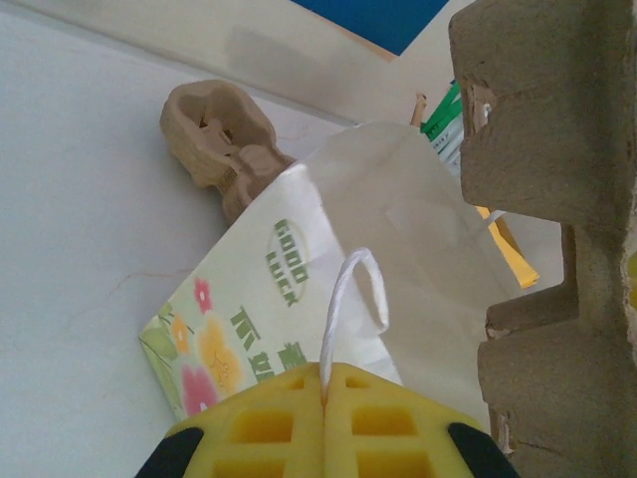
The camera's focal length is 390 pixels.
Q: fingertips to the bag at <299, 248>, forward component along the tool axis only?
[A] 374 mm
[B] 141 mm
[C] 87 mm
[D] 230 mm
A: [C] 87 mm
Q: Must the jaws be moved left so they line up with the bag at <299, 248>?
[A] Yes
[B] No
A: [A] Yes
